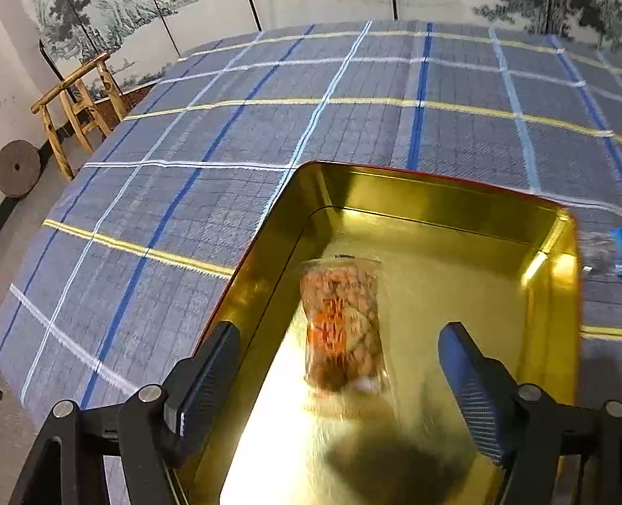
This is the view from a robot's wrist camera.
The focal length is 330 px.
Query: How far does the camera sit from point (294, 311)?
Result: 20.7cm
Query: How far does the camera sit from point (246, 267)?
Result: 17.8cm
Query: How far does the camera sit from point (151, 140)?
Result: 38.6cm
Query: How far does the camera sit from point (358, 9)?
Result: 85.4cm
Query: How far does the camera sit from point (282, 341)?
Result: 19.9cm
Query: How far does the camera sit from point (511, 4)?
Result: 63.3cm
